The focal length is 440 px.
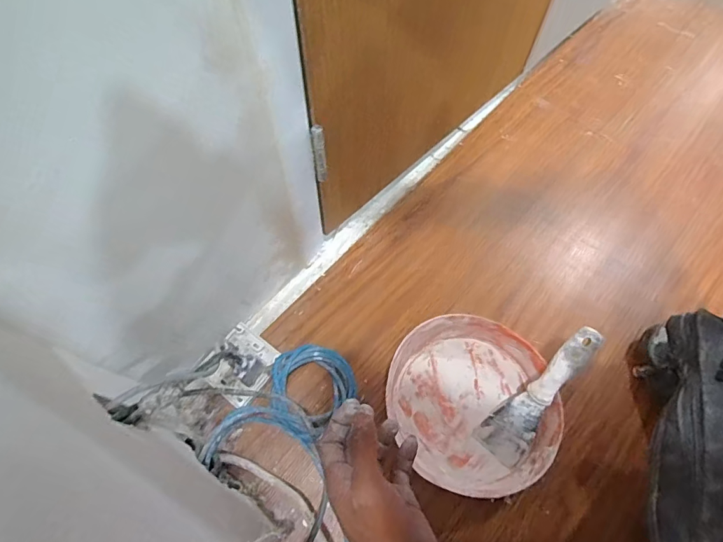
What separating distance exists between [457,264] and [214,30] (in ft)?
1.54

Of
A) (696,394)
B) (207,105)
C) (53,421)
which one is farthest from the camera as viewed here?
(207,105)

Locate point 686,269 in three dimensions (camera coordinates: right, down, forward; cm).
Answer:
(48.6, -0.2, 65.2)

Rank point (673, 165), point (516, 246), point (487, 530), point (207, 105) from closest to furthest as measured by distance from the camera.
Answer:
point (207, 105), point (487, 530), point (516, 246), point (673, 165)

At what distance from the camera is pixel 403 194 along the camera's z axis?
0.71 m

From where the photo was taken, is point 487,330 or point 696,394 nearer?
point 696,394

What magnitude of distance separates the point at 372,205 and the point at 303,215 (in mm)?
187

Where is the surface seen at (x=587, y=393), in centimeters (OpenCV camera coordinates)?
(30.4, 16.5, 58.5)

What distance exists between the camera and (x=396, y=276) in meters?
0.65

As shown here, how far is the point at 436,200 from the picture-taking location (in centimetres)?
69.9

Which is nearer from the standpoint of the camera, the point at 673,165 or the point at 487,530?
the point at 487,530

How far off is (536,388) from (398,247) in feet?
0.90

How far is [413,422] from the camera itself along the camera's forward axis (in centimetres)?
55.6

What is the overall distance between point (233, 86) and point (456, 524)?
516 mm

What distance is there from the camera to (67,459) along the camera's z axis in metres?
0.23

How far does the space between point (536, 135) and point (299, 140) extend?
1.630 ft

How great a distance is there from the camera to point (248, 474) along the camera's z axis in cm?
53.3

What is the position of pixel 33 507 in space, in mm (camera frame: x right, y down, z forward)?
(-139, 100, 185)

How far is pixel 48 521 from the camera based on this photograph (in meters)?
0.18

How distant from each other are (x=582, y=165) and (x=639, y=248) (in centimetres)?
17.3

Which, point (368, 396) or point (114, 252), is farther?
point (368, 396)

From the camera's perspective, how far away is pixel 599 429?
559 millimetres

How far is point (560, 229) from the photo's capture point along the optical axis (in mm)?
689
